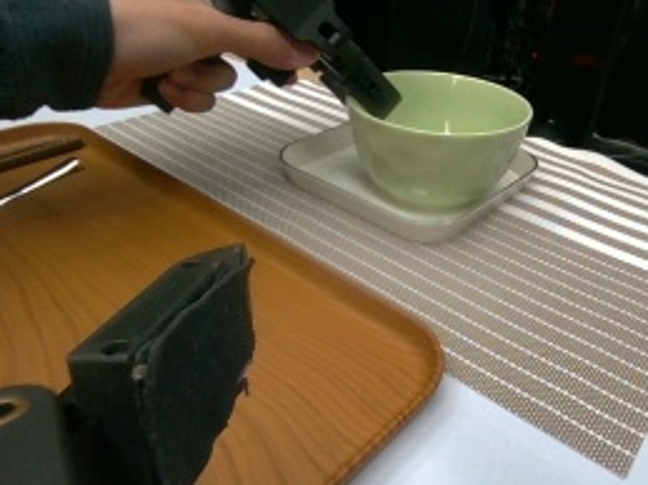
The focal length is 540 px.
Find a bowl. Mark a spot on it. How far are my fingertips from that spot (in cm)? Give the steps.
Where the fingertips would meet: at (449, 294), depth ~ 11.2 cm
Bowl: at (436, 151), depth ~ 31.1 cm
Ahead = object depth - fingertip depth = 31.1 - 11.2 = 19.9 cm
Right of the fingertips ~ 0.9 cm
Down from the fingertips ~ -6.7 cm
Total distance = sqrt(ahead**2 + right**2 + down**2) = sqrt(19.9**2 + 0.9**2 + (-6.7)**2) = 21.0 cm
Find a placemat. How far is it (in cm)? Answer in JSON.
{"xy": [541, 293], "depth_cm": 30.0}
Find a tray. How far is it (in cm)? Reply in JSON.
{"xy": [3, 288], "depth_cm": 26.4}
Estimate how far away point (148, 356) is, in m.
0.065
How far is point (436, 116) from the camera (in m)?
0.404
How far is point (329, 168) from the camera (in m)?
0.403
